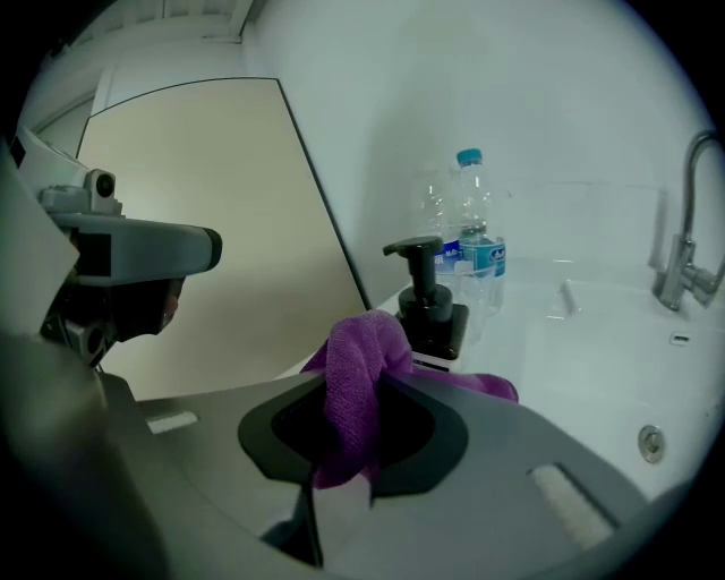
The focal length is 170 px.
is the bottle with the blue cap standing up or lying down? standing upright
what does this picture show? a wide-angle view from a gripper with a purple cloth at its jaws beside a white sink, with a pump dispenser and plastic bottles nearby.
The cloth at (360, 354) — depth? about 3.4 in
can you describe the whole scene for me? a gripper in the foreground has a purple cloth at its jaws, next to a white sink with a metal faucet on the right. behind the cloth there's a black pump dispenser and some clear plastic bottles against a white wall. on the left there's a large beige panel with a dark edge and part of another robotic-looking device.
